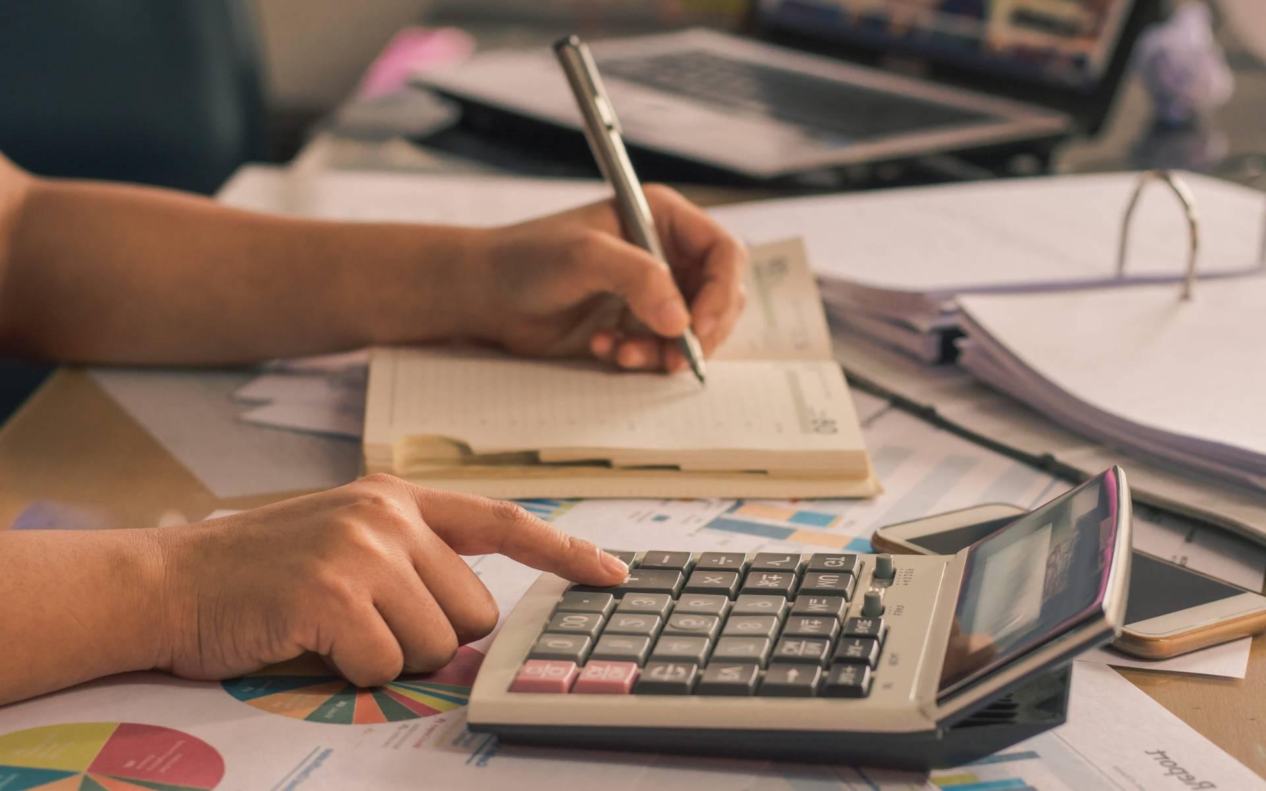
How far should the jaws open to grab the silver pen at pixel 618,165? Answer in a sentence.
Edge to edge, the silver pen at pixel 618,165 spans 11 mm.
depth check: the calculator vs the silver pen at pixel 618,165, which is farther
Answer in a sentence.
Of the calculator and the silver pen at pixel 618,165, the one farther from the camera is the silver pen.
Tell me how long the calculator is, end to end. Answer in a sentence.
Taking its longest dimension, the calculator measures about 165 mm.
Looking at this photo, what's the depth of the laptop keyboard? Answer in a sentence.
The camera is separated from the laptop keyboard by 954 mm.
